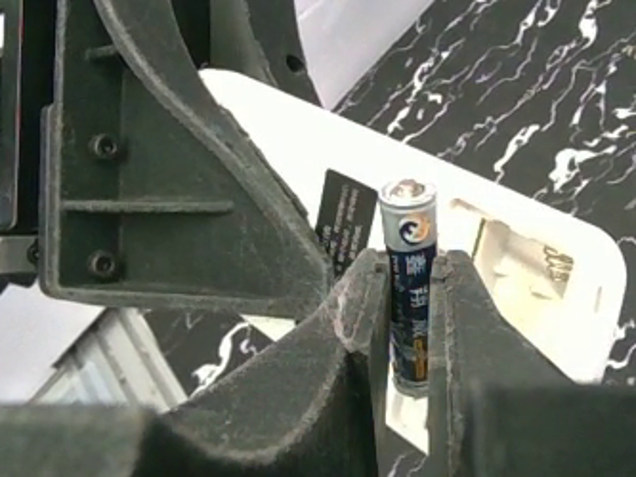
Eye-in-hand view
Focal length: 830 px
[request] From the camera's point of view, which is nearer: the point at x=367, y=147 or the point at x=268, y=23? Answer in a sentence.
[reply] Comparing how far the point at x=367, y=147 and the point at x=268, y=23 are from the camera, the nearer is the point at x=367, y=147.
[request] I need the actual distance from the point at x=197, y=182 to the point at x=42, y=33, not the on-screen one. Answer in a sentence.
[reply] The point at x=197, y=182 and the point at x=42, y=33 sit about 63 millimetres from each other.
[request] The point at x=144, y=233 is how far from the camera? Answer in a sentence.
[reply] Along the camera's viewing axis, the point at x=144, y=233 is 215 millimetres out.
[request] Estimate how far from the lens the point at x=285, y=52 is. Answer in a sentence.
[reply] The camera is separated from the point at x=285, y=52 by 237 millimetres.
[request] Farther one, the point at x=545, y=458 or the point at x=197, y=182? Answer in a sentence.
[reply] Depth comparison of the point at x=545, y=458 and the point at x=197, y=182: the farther is the point at x=197, y=182.
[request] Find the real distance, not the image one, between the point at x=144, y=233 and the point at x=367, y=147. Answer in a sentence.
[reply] The direct distance between the point at x=144, y=233 and the point at x=367, y=147 works out to 69 millimetres.
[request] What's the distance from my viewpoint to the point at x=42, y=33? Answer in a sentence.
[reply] The estimated depth of the point at x=42, y=33 from the camera is 225 millimetres.
